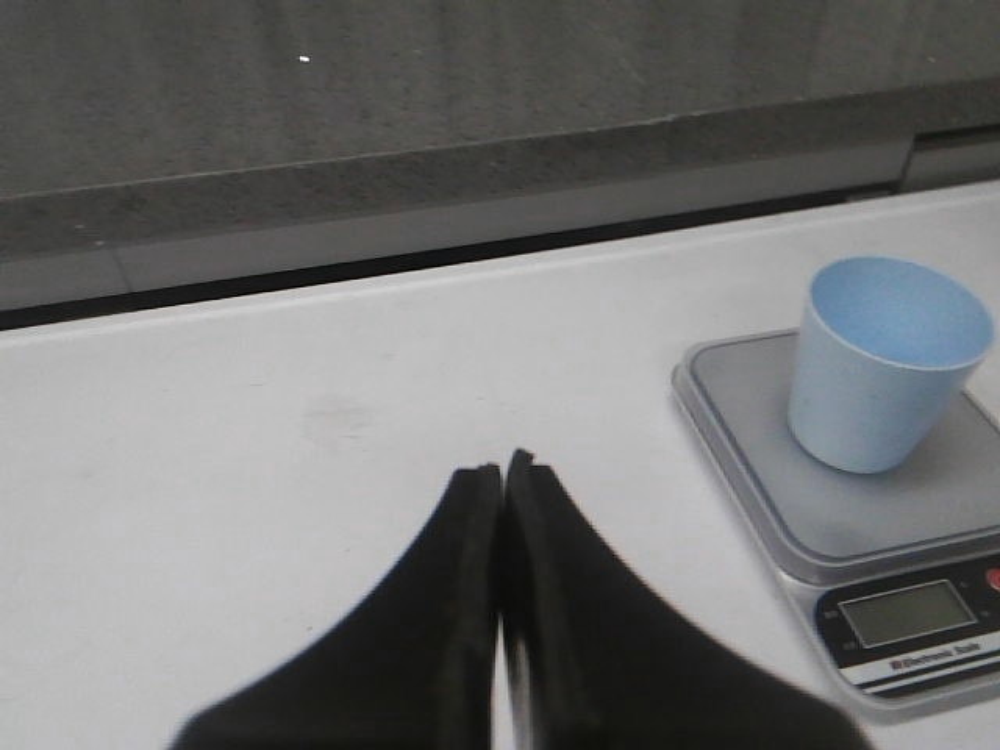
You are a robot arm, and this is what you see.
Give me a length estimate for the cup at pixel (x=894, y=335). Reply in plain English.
The real-world length of the cup at pixel (x=894, y=335) comes to approximately 10.0 cm.
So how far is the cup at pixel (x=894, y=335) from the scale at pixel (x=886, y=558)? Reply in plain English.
The real-world distance between the cup at pixel (x=894, y=335) and the scale at pixel (x=886, y=558) is approximately 10.4 cm.
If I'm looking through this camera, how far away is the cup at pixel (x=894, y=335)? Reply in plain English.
The depth at the cup at pixel (x=894, y=335) is 36.8 cm.
